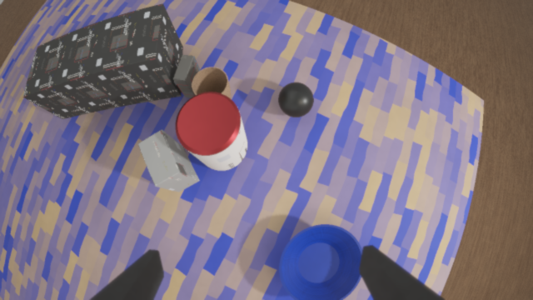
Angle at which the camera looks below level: 77 deg
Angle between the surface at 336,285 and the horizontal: 46 deg
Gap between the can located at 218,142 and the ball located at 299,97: 62 millimetres
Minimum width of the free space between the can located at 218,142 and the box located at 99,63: 74 millimetres
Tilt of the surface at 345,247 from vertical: 44 deg
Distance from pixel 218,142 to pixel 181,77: 135 millimetres
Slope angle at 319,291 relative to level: 46 deg
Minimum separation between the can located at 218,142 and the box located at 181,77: 54 millimetres
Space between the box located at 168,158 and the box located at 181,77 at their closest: 80 millimetres
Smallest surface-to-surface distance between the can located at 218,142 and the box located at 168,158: 17 millimetres
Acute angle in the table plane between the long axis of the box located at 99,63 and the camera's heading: 83 deg
